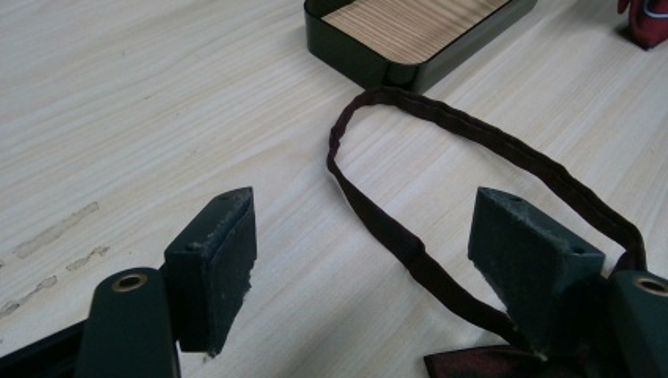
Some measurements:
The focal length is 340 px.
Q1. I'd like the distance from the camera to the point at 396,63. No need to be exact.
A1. Close to 20 cm.

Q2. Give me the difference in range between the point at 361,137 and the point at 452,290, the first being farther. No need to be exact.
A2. Just about 5 cm.

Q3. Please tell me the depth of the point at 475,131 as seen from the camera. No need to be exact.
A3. Close to 20 cm.

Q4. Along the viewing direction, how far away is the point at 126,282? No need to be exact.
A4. About 7 cm from the camera.

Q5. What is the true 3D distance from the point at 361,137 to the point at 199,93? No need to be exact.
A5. About 11 cm.

